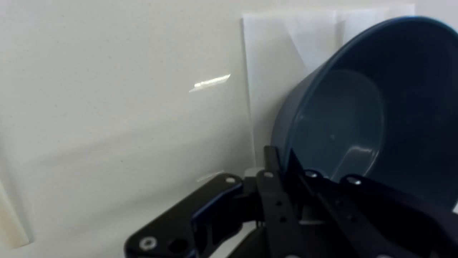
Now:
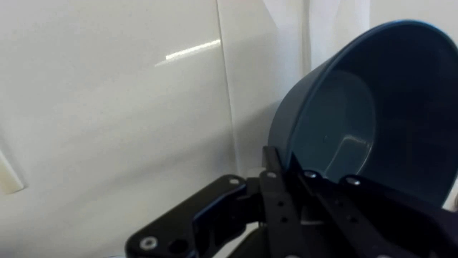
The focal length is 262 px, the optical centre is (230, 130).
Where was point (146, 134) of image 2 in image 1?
[167, 185]
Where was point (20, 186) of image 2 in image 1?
[27, 240]
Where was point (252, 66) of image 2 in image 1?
hidden
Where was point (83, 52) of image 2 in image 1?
[108, 97]
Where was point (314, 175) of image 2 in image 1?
on the gripper
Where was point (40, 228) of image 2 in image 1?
out of view
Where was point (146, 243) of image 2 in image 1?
on the gripper
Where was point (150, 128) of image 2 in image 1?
[171, 178]
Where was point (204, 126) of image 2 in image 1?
hidden
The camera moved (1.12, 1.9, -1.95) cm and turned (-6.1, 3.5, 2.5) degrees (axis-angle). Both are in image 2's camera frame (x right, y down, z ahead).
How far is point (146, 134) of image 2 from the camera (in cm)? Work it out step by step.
In image 1: (167, 185)
Lens distortion: small
Without the rotation = (167, 185) rotated by (6.1, -3.5, -2.5) degrees = (153, 160)
Shift in y = 160 - 134 = 26 px
Pixels from centre = 160 - 130 = 30 px
Depth = (focal length * move down - pixels from centre * move ahead) / shift = (262 * 1.9 - 30 * (-1.95)) / 26 = (497.8 - (-58.5)) / 26 = 556.3 / 26 = 21.4 cm
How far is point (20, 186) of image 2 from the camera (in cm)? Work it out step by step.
In image 1: (27, 240)
Lens distortion: small
Without the rotation = (27, 240) rotated by (6.1, -3.5, -2.5) degrees = (14, 222)
Shift in y = 222 - 186 = 36 px
Pixels from centre = 222 - 130 = 92 px
Depth = (focal length * move down - pixels from centre * move ahead) / shift = (262 * 1.9 - 92 * (-1.95)) / 36 = (497.8 - (-179.4)) / 36 = 677.2 / 36 = 18.8 cm
